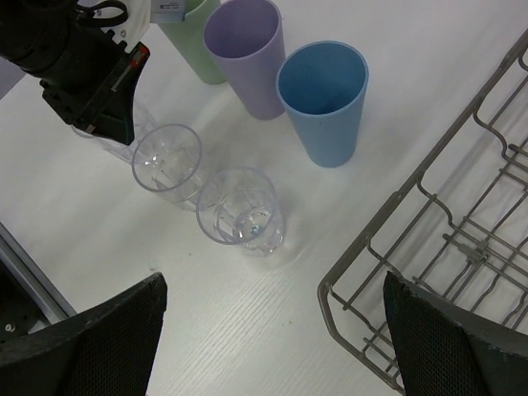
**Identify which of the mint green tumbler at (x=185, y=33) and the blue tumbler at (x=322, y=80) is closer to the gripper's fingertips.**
The blue tumbler.

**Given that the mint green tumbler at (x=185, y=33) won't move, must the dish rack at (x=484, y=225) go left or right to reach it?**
Left.

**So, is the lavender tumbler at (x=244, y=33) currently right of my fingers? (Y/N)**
N.

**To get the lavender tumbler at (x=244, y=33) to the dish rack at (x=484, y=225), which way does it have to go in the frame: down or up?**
Down.

